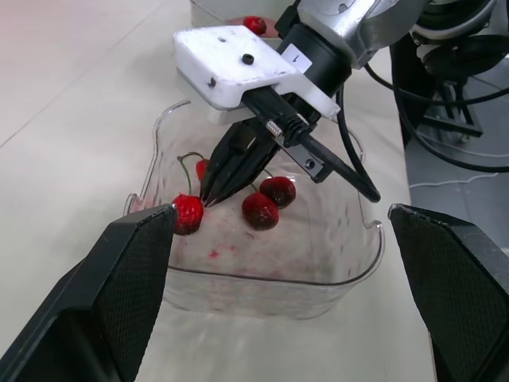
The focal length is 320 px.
1. How wide should I open the fingers to get around the cherries at (262, 208)?
A. 0.4 in
B. 2.1 in
C. 0.7 in
D. 1.3 in
D
